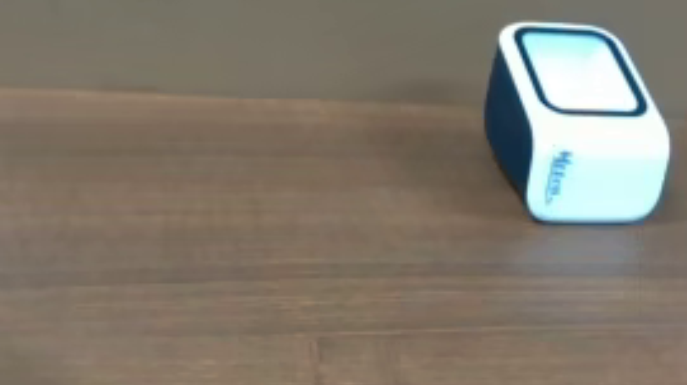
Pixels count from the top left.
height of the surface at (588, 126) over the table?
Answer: 60mm
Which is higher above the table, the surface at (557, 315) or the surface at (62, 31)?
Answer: the surface at (62, 31)
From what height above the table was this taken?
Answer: 252mm
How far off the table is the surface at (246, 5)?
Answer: 69mm
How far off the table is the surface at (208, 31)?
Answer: 49mm
